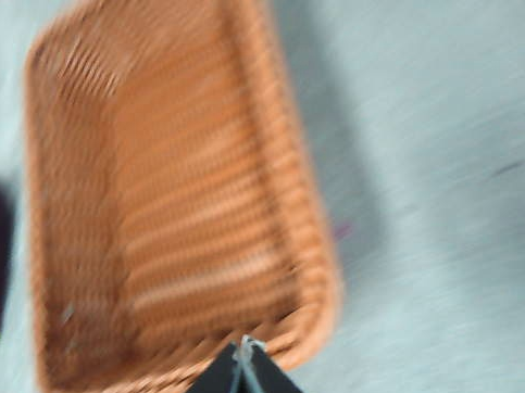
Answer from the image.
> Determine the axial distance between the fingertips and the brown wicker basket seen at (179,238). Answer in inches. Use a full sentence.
Projected onto the approach axis, the distance from the fingertips to the brown wicker basket seen at (179,238) comes to 7.6 inches.
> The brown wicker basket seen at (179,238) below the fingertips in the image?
No.
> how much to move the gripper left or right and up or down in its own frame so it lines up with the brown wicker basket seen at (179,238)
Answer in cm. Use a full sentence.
The in-plane displacement from the gripper axis to the brown wicker basket seen at (179,238) amounts to 4.5 centimetres left and 3.3 centimetres down.
